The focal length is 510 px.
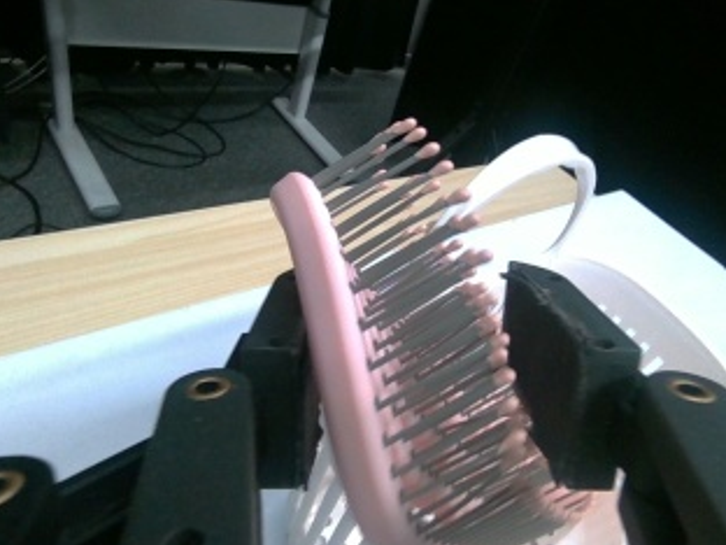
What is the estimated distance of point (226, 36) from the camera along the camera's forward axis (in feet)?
4.969

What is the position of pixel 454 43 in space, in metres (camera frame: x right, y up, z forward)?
(0.262, 0.653, 1.429)

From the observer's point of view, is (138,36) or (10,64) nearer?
(138,36)

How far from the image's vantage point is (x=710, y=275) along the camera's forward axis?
461 mm

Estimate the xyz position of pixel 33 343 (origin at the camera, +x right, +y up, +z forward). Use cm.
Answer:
(-16.0, -3.5, 24.7)

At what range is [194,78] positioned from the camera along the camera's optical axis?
1831 millimetres

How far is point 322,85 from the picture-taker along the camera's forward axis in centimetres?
210.8

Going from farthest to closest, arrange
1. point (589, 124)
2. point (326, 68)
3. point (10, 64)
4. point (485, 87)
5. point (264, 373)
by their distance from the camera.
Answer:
point (326, 68) > point (10, 64) > point (485, 87) > point (589, 124) > point (264, 373)

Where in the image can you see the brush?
(380,378)

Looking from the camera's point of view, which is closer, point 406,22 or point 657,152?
point 657,152

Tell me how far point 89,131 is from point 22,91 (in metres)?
0.233

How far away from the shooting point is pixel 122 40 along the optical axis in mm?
1354

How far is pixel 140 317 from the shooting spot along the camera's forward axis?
0.902 feet

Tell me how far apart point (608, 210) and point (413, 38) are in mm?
2049

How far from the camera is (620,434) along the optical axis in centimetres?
7.3

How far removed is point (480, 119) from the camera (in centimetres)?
150.1

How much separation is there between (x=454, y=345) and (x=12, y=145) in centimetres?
159.7
